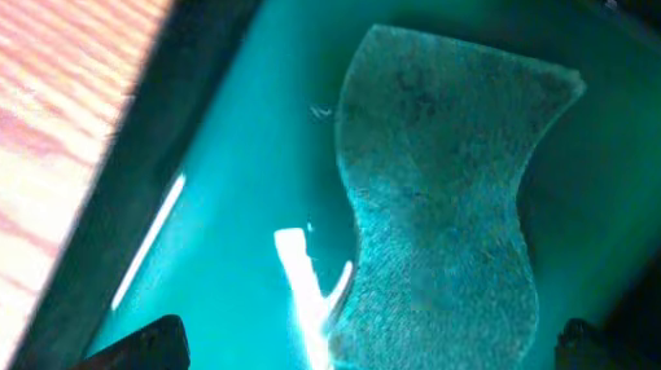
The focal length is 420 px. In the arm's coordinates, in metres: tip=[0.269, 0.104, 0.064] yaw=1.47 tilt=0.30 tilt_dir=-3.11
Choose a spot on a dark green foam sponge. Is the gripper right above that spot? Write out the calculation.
Dark green foam sponge: pixel (414, 299)
Where the gripper would land: (376, 263)
Offset right in the image ≈ 0.013 m
Offset up in the image ≈ -0.013 m
Image right, in the arm's axes = (cos(yaw), sin(yaw)) = (cos(1.47), sin(1.47)) = (0.101, 0.995)
Image up, in the arm's axes = (-sin(yaw), cos(yaw)) = (-0.995, 0.101)
Move = offset right × image right + offset up × image up = 0.013 × (0.101, 0.995) + (-0.013) × (-0.995, 0.101) = (0.014, 0.012) m
New position = tip + move = (0.269, 0.104) + (0.014, 0.012) = (0.283, 0.116) m
Length of the move = √(0.014² + 0.012²) = 0.018 m
Lined up (within 0.02 m)? 0.018 < 0.02, so yes
